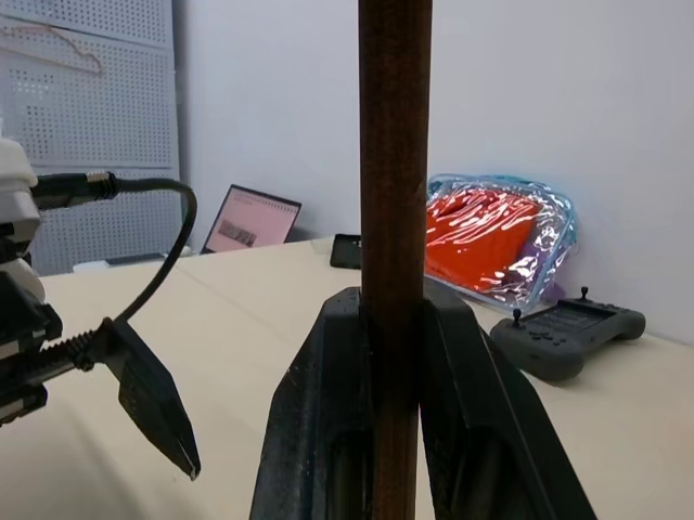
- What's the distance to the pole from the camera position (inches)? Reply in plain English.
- It's about 3.0 inches away.
